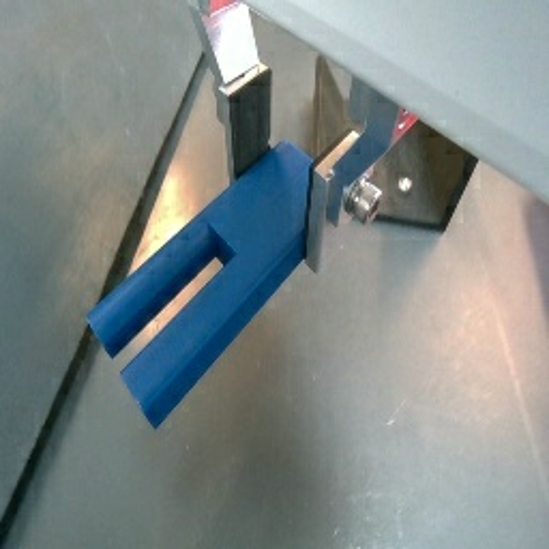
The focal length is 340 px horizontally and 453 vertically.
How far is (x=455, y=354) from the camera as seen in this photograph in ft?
0.660

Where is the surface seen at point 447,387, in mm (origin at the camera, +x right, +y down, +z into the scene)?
(103, 49, 191)

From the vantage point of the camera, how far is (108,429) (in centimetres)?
17.0

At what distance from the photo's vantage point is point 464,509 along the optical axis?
160 mm

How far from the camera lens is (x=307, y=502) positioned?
0.158 m

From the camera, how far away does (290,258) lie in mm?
140

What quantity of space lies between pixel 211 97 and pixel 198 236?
0.223 m

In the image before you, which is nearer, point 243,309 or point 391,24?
point 391,24

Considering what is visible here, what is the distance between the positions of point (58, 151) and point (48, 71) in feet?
0.143

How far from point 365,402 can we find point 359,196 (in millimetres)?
100

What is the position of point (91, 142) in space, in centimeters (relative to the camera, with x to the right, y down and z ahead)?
(-11.8, -6.6, 22.1)

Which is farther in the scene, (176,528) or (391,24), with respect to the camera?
(176,528)

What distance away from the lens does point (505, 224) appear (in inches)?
10.21

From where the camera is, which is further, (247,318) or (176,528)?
(176,528)

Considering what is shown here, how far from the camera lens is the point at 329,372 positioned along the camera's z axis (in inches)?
7.56

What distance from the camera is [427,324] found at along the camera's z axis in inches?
8.30

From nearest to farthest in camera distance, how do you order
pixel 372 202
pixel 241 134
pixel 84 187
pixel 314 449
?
pixel 372 202 → pixel 241 134 → pixel 314 449 → pixel 84 187

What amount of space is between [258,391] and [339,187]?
103mm

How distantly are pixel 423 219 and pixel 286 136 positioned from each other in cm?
13.0

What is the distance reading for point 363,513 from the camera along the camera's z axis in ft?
0.516

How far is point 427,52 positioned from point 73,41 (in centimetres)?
25.5

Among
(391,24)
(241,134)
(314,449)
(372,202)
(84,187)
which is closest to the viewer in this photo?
(391,24)

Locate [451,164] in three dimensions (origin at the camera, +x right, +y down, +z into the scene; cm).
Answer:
(13.1, -5.9, 23.7)
